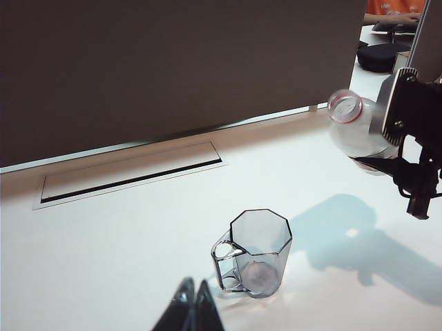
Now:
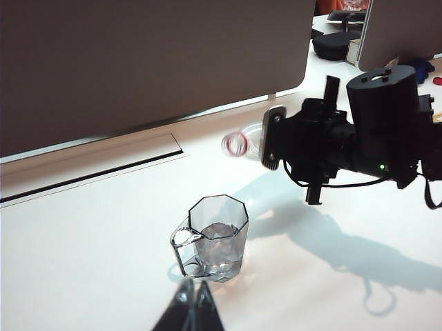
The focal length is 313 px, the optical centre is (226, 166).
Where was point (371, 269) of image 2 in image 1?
[421, 299]
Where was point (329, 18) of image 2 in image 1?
[374, 28]
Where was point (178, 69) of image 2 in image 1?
[221, 79]
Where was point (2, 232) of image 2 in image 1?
[47, 231]
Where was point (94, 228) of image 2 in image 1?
[134, 233]
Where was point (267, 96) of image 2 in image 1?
[308, 108]
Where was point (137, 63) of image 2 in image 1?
[182, 72]
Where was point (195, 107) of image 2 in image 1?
[234, 116]
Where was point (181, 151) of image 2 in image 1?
[220, 160]
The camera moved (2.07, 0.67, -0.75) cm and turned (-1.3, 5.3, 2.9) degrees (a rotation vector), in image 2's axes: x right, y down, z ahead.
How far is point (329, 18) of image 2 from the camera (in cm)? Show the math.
In image 1: (374, 28)
Lens distortion: small
With the camera's turn undone = (374, 28) rotated by (1.3, -5.3, -2.9) degrees = (334, 18)
Parallax in x = 334 − 329 = 5 px, too small to triangulate
Estimated depth ≈ 149.5 cm
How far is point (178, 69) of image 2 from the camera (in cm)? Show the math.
In image 1: (221, 79)
Lens distortion: small
With the camera's turn undone = (221, 79) rotated by (1.3, -5.3, -2.9) degrees = (187, 72)
Parallax in x = 187 − 178 = 9 px, too small to triangulate
Estimated depth ≈ 71.2 cm
